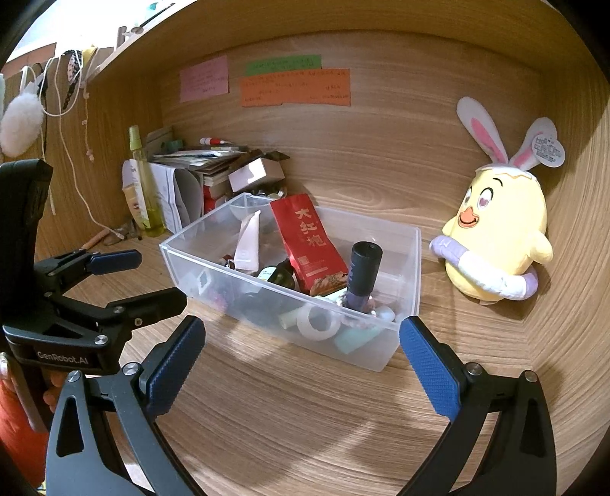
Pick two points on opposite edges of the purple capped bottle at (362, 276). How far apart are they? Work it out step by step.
Real size ~ 2.5 cm
Edge pixels: (348, 273), (376, 279)
Apparent size = sqrt((376 - 348)**2 + (279 - 273)**2) = 29 px
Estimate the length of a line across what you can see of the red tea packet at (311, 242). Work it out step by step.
Real size ~ 5.7 cm
Edge pixels: (286, 252), (328, 236)
Apparent size = sqrt((328 - 286)**2 + (252 - 236)**2) = 45 px
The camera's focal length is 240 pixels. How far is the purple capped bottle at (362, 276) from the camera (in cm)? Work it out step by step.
Depth = focal length * real size / apparent size = 240 * 2.5 / 29 = 20.7 cm
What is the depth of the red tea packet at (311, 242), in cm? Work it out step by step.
Depth = focal length * real size / apparent size = 240 * 5.7 / 45 = 30.4 cm
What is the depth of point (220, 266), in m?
0.203
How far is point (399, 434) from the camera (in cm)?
13.7
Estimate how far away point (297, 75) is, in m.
0.316
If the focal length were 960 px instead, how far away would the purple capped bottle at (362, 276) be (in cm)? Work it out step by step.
Depth = focal length * real size / apparent size = 960 * 2.5 / 29 = 82.8 cm
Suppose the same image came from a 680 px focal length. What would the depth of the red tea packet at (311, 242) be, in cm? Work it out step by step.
Depth = focal length * real size / apparent size = 680 * 5.7 / 45 = 86.1 cm
